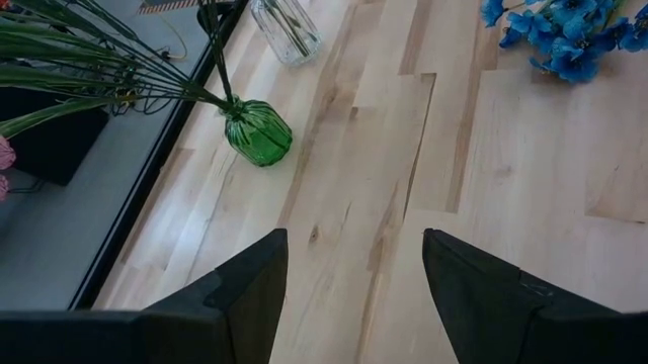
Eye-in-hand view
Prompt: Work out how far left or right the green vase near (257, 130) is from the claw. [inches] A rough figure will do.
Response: 3 inches left

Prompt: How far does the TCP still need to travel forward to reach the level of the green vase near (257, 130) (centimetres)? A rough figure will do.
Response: Around 26 centimetres

